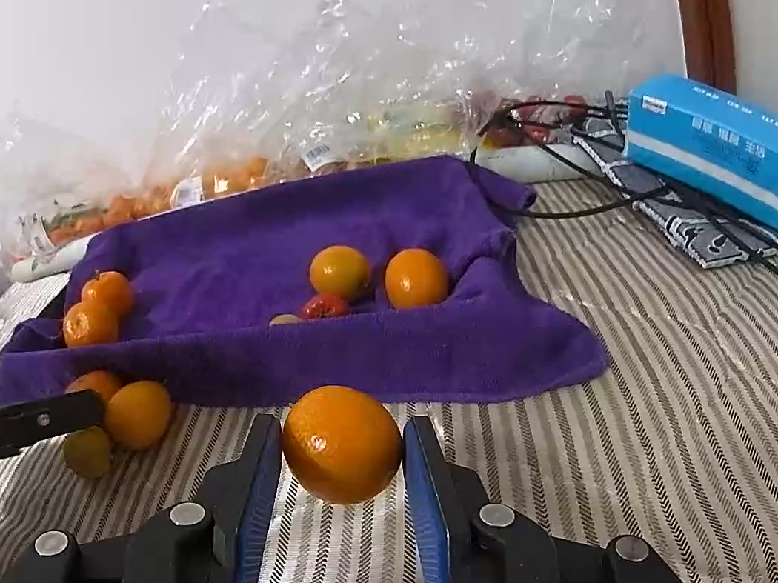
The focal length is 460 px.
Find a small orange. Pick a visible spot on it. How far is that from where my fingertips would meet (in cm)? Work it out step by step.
Where the fingertips would meet: at (347, 438), depth ≈ 12.9 cm
Small orange: at (343, 451), depth ≈ 10.5 cm
Forward = object depth - fingertip depth = 10.5 - 12.9 = -2.4 cm
Right of the fingertips ≈ -0.1 cm
Down from the fingertips ≈ -0.4 cm
Distance = √(forward² + right² + down²) = √((-2.4)² + (-0.1)² + (-0.4)²) = 2.4 cm
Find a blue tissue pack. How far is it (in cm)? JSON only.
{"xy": [693, 134], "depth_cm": 21.5}
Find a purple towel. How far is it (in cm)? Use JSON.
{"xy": [212, 271], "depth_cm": 35.0}
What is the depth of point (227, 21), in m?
0.391
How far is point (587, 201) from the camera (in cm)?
30.9
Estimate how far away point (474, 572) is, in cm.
6.7
